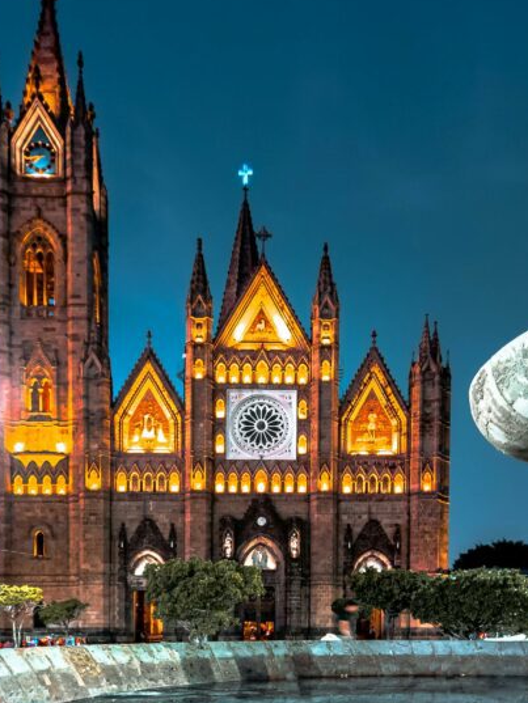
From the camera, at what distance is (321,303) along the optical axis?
53.5 meters

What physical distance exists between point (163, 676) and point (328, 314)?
43486 millimetres

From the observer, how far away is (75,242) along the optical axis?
2183 inches

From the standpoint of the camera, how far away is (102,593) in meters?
46.6

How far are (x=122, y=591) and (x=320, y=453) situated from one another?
1723cm

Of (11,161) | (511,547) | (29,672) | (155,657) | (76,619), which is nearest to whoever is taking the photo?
(29,672)

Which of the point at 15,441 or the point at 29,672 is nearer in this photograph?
the point at 29,672

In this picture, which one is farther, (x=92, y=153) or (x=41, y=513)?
(x=92, y=153)

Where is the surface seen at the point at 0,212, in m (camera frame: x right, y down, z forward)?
(-20.25, -10.38, 55.45)

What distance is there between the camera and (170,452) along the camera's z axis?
50.9 meters

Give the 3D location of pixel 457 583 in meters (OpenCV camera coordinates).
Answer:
(6.83, 8.18, 24.16)

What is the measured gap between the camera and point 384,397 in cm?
5310

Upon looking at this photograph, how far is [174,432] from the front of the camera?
51.6 m

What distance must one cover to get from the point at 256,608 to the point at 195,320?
21.3 metres

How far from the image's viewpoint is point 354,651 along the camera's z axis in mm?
13434

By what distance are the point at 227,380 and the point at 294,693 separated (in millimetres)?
41887

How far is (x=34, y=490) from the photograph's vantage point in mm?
49379

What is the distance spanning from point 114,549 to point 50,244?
959 inches

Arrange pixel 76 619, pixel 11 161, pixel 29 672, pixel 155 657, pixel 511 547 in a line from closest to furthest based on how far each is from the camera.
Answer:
pixel 29 672 → pixel 155 657 → pixel 76 619 → pixel 11 161 → pixel 511 547

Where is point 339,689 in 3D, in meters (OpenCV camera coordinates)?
(1.29, 5.69, 11.21)

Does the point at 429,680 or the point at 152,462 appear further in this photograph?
the point at 152,462

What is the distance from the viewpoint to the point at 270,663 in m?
12.6

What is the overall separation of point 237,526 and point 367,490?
9822 mm
